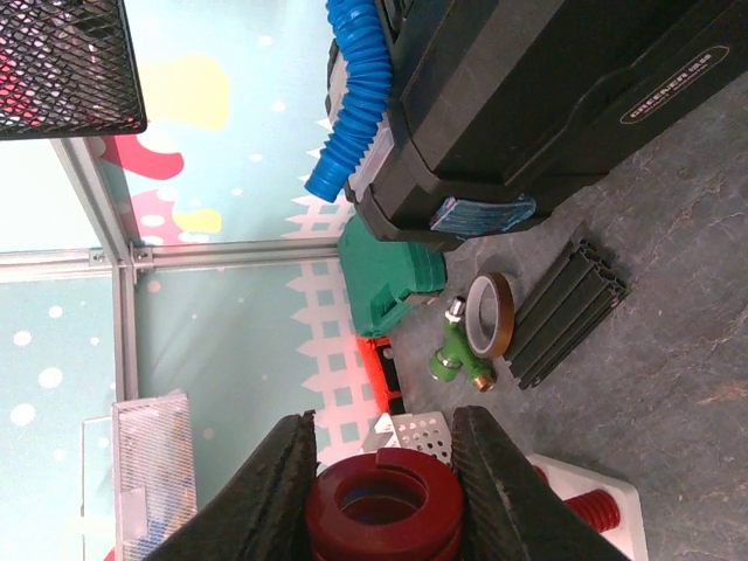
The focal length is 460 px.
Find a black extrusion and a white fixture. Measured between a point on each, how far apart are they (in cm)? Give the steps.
Black extrusion: at (567, 306), depth ≈ 38.6 cm
White fixture: at (584, 485), depth ≈ 38.9 cm
Gap in the image plane ≈ 15.6 cm
Depth gap = 38.9 - 38.6 = 0.3 cm
Straight-line distance = √(gap in the image plane² + depth gap²) = √(15.6² + 0.3²) = 15.6 cm
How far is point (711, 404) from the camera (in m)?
0.30
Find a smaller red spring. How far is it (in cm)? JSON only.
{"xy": [600, 510], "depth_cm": 35.5}
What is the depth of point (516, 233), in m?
0.46
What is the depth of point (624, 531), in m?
0.36
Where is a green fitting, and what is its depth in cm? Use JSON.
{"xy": [454, 351], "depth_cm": 54.7}
